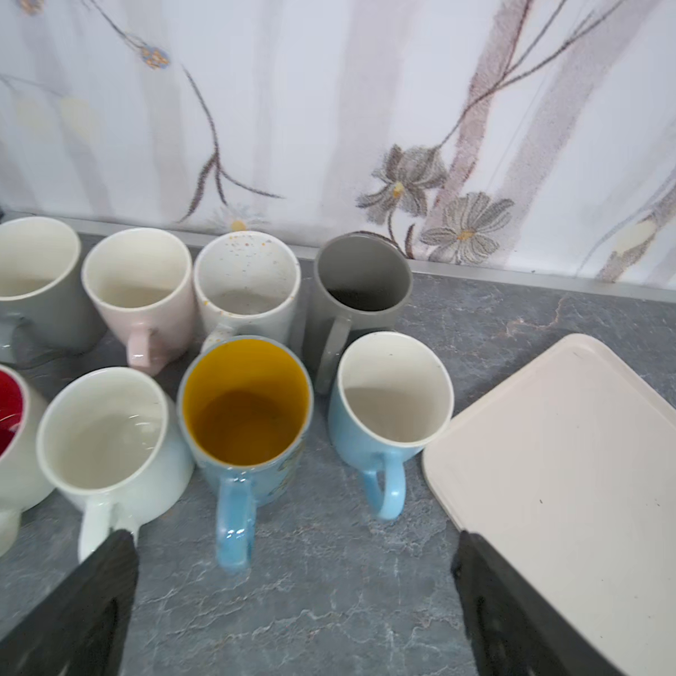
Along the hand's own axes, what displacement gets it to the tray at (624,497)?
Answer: Right: 29.7 centimeters / down: 18.9 centimeters / forward: 17.9 centimeters
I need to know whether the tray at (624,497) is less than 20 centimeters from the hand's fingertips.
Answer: No
